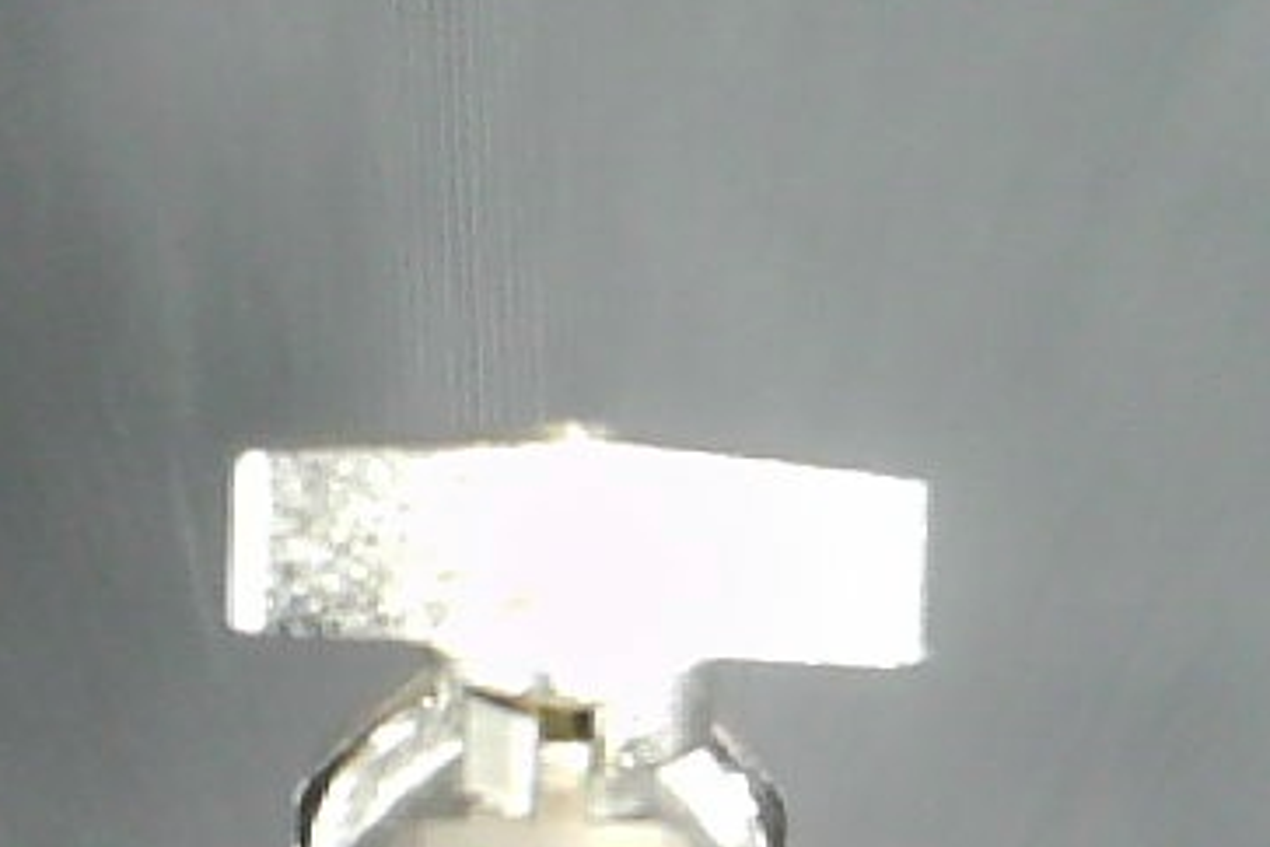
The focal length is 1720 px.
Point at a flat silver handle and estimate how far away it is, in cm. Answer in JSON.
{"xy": [579, 551], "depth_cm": 11.5}
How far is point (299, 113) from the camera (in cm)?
28.0
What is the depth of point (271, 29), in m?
0.281
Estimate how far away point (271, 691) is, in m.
0.272
